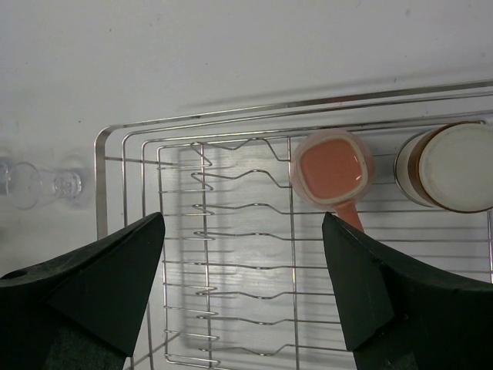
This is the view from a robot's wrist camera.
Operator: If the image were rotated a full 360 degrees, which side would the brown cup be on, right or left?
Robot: right
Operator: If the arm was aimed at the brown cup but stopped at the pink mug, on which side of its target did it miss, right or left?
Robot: left
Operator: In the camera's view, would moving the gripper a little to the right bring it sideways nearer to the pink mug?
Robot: yes
